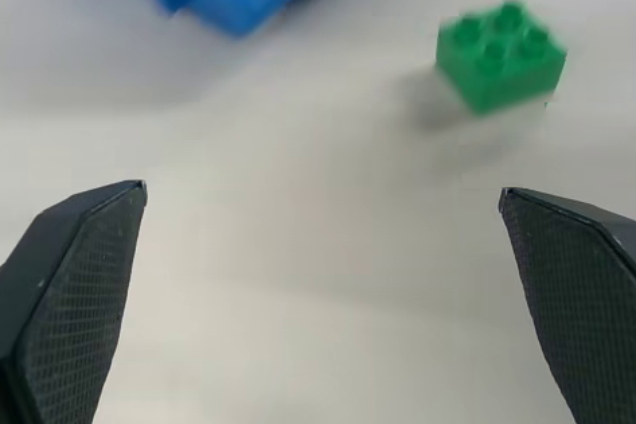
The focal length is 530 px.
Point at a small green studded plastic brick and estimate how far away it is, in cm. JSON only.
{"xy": [503, 58], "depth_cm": 17.8}
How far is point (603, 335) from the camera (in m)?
0.071
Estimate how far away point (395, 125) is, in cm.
19.0
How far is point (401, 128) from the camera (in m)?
0.189
